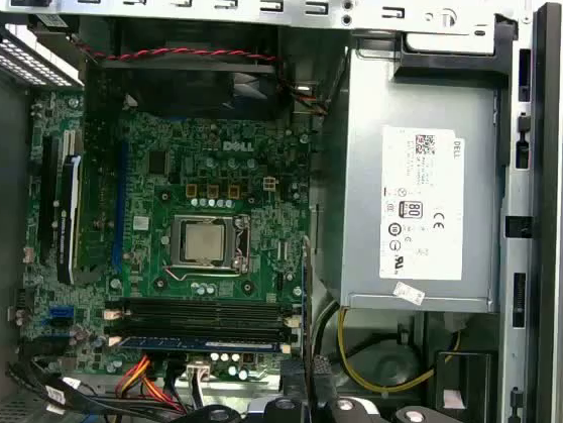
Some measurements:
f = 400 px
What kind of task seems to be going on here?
Working inside a desktop computer

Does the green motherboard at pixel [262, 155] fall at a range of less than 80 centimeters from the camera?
yes

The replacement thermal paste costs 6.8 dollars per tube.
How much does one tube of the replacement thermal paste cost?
6.8 dollars

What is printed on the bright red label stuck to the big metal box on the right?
The label is white, not red; it has Dell branding and certification marks.

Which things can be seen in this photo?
An open computer case with a circuit board, a processor, memory slots, a power supply, a fan and coloured wires.

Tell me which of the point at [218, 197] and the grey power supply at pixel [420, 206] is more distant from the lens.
the point at [218, 197]

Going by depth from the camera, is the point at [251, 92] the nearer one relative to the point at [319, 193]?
yes

